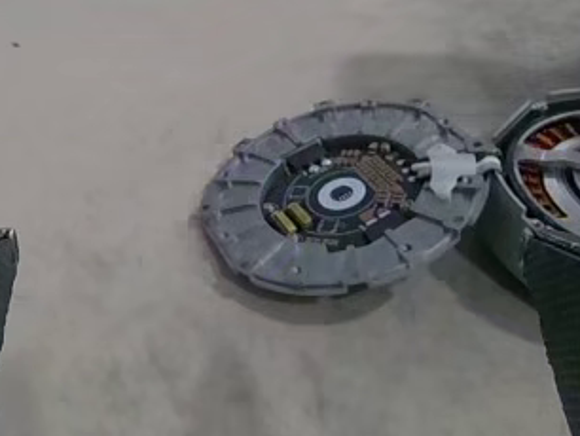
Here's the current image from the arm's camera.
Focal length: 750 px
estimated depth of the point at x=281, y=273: 9 inches.
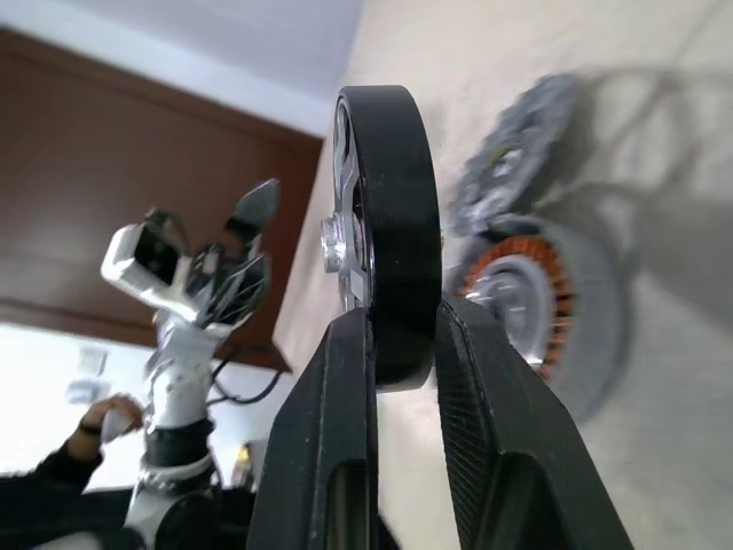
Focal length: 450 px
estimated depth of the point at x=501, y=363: 3 inches.
